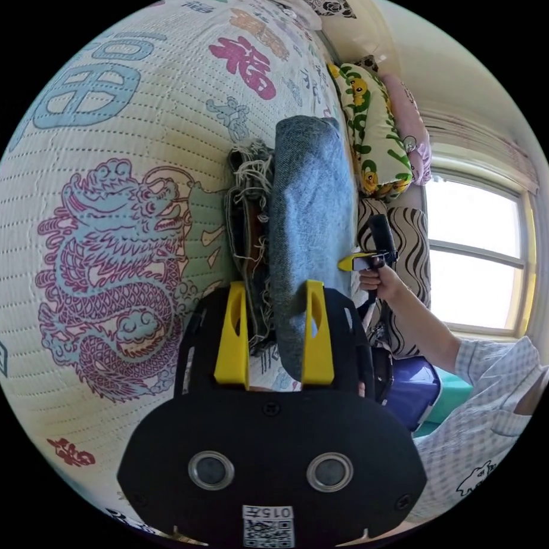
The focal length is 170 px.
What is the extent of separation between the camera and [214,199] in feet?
0.409

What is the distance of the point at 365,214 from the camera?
0.946 metres

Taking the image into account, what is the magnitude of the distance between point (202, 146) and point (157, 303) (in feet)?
0.406

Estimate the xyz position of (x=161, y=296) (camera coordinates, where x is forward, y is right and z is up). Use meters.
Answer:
(0.098, -0.077, -0.015)

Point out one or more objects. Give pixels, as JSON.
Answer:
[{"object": "blue box", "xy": [411, 390]}, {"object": "patterned bedspread", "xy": [118, 182]}, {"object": "bright window", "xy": [482, 247]}, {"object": "blue jeans", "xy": [309, 212]}]

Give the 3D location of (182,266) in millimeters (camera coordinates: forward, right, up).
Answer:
(110, -66, 6)

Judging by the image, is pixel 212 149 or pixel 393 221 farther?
pixel 393 221

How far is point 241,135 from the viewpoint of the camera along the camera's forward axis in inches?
5.22

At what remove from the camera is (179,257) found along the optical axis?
0.108m

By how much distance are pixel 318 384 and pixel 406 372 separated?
3.999 ft

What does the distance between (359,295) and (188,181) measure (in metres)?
0.723

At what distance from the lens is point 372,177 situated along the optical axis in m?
0.758

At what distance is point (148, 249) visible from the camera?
0.288 feet

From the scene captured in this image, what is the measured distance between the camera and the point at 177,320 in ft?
0.358

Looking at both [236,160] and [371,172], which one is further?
[371,172]

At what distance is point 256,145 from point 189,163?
88 millimetres

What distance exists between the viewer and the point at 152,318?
3.65 inches

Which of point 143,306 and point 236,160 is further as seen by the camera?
point 236,160
